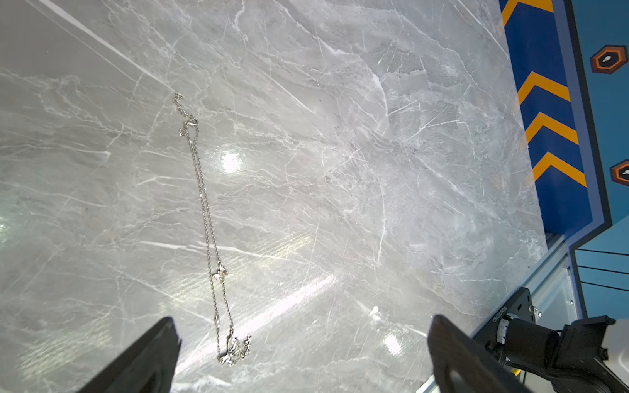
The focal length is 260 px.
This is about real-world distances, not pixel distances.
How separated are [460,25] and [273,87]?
14.55 inches

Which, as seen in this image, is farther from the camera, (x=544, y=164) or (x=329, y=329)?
(x=544, y=164)

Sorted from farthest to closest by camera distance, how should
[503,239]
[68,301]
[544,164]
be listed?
[544,164] > [503,239] > [68,301]

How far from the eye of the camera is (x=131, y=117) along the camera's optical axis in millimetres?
191

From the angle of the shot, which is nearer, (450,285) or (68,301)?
(68,301)

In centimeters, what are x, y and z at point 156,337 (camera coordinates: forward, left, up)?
(8.0, 4.9, -4.1)

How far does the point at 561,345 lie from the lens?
14.53 inches

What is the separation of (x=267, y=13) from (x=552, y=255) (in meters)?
0.689

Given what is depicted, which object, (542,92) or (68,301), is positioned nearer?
(68,301)

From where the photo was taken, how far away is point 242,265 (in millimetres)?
233

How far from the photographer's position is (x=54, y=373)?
16.8cm

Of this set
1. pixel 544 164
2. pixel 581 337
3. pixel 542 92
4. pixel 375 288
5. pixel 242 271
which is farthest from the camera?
pixel 544 164

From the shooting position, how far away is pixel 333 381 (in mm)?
280

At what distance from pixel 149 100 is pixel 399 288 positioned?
1.071 feet

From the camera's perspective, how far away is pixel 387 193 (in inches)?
12.93

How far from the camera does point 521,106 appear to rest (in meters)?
0.590

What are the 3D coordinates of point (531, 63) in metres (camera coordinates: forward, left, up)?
(0.553, -0.457, 0.265)

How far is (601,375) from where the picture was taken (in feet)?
1.087

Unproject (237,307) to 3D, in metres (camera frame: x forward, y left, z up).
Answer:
(0.230, 0.068, -0.091)

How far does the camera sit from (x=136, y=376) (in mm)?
70

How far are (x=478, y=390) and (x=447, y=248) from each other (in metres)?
0.343

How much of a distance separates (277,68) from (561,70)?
1.965ft

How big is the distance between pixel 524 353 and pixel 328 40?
489 millimetres
